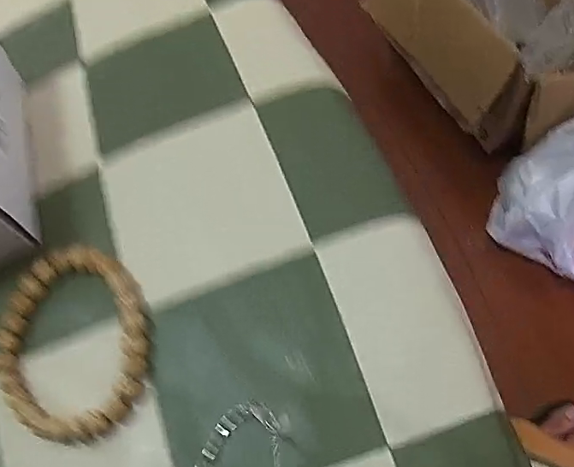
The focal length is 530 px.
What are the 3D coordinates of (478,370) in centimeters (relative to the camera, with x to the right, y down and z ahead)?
(7.0, 4.7, 17.8)

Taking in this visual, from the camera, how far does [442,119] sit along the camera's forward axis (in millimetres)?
775

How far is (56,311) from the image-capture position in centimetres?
20.9

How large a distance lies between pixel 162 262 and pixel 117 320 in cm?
3.0

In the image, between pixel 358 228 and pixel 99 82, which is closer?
pixel 358 228

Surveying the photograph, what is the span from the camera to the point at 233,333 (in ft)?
0.637

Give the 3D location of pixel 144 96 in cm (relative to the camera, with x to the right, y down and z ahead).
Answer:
(-7.0, -7.2, 25.6)

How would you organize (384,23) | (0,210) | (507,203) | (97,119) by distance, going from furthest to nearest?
(384,23), (507,203), (97,119), (0,210)

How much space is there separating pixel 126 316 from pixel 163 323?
1.5 centimetres

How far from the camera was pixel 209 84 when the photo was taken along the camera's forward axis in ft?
0.828

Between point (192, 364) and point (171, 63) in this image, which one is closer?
point (192, 364)

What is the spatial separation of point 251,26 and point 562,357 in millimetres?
550

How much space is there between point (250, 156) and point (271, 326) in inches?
3.07

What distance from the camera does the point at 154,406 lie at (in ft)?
0.608

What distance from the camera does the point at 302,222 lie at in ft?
0.694

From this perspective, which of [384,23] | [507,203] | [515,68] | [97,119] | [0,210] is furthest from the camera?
[384,23]

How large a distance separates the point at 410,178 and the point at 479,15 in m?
0.255

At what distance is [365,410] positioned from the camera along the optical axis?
0.176 meters

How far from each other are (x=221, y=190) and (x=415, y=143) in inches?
23.23

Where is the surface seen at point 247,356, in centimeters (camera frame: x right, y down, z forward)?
(-1.4, 4.5, 19.0)

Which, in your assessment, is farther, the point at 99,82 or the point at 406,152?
the point at 406,152

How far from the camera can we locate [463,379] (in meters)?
0.177

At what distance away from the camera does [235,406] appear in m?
0.182
